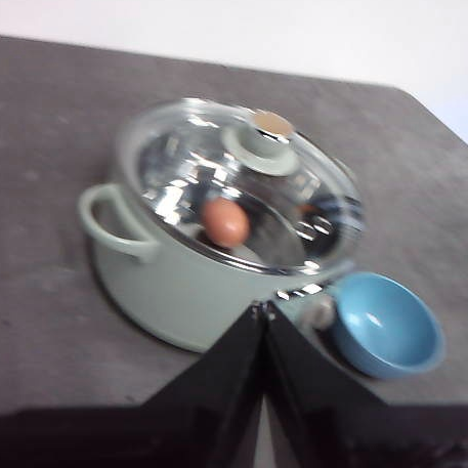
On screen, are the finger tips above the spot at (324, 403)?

yes

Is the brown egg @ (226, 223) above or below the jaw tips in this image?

above

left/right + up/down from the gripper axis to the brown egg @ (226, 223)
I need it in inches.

1.4 inches left, 3.4 inches down

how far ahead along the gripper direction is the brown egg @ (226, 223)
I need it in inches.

12.1 inches

